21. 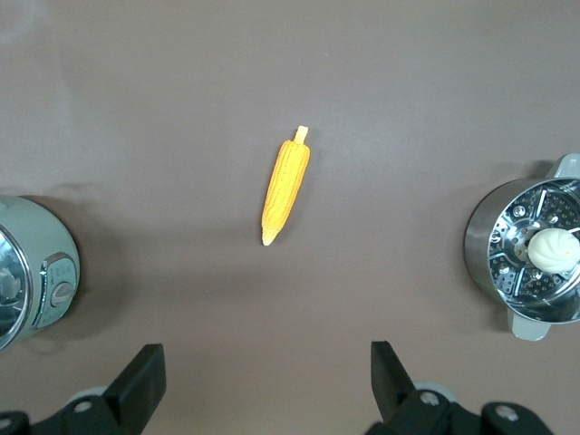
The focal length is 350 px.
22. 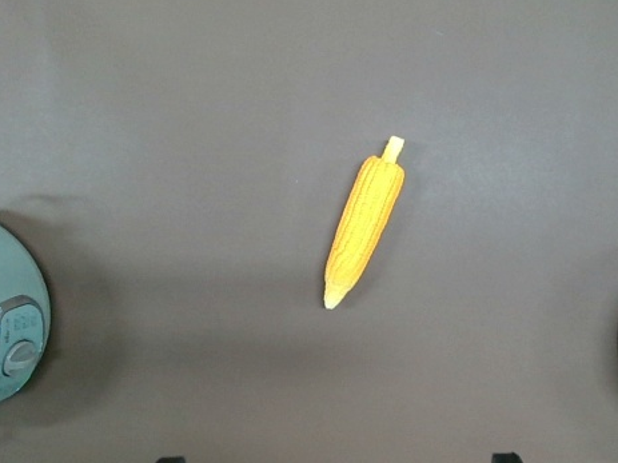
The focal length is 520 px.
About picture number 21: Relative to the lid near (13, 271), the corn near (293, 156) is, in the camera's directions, 39.9 cm to the right, 17.8 cm up and 8.5 cm forward.
